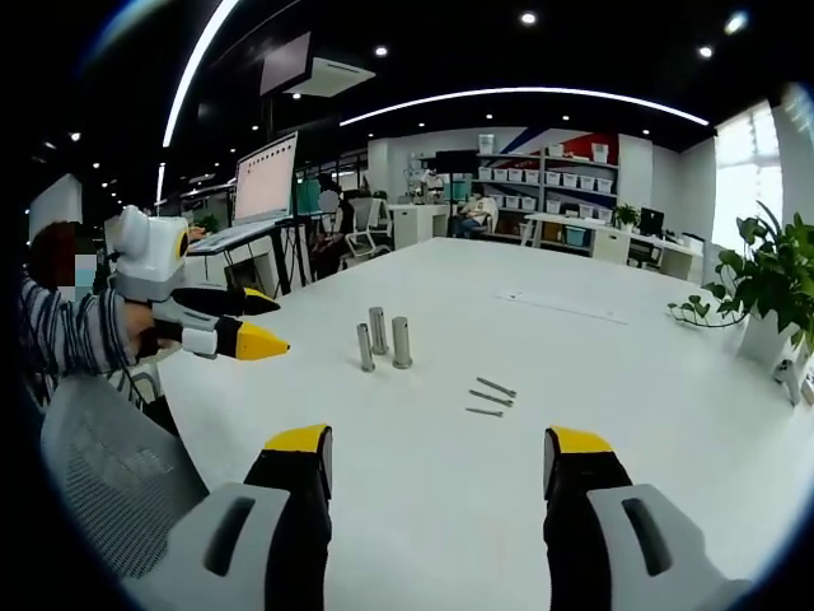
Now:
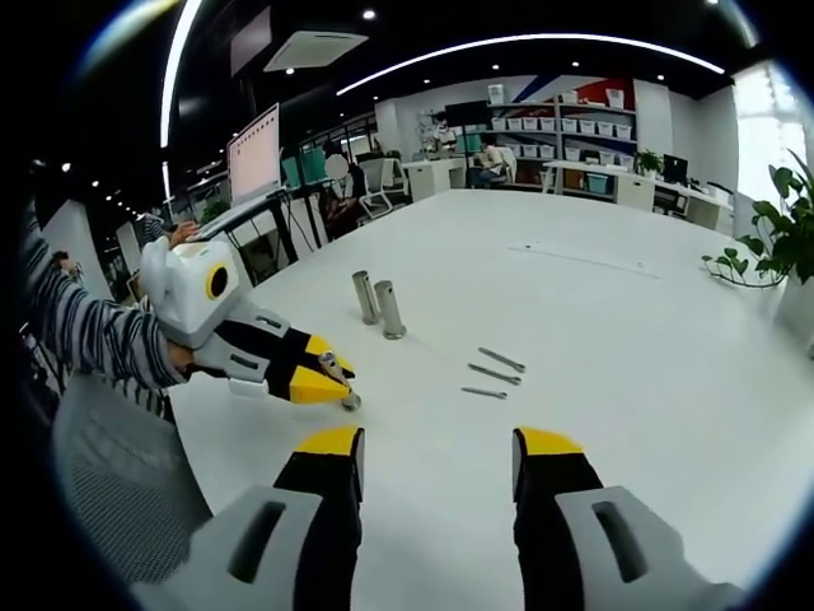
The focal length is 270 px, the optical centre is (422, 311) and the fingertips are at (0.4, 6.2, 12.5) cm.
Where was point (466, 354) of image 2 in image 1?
[466, 381]
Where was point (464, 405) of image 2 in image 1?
[468, 424]
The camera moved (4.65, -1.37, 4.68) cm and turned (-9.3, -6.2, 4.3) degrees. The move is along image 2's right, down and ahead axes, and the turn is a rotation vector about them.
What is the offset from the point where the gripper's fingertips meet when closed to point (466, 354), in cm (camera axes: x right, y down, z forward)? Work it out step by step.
Same point in image 1: (466, 381)
Lens distortion: small
With the camera's turn undone = (466, 381) rotated by (9.3, 6.2, -4.3) degrees = (499, 332)
Disparity in x = 499 - 466 = 33 px
Pixels from centre = 499 - 422 = 77 px
Depth = (focal length * move right - pixels from centre * move ahead) / disparity = (270 * 4.65 - 77 * 4.68) / 33 = (1255.5 - 360.36) / 33 = 895.14 / 33 = 27.1 cm
Right of the camera = (x - centre x) * depth / focal length = (466 - 422) * 27.1 / 270 = 4.4 cm
Down from the camera = (y - centre y) * depth / focal length = (354 - 311) * 27.1 / 270 = 4.3 cm
Offset = (right, down, depth) - fingertips = (4.4, 4.3, 27.1) - (0.4, 6.2, 12.5) = (4.0, -1.9, 14.6) cm
Between the fingers? no
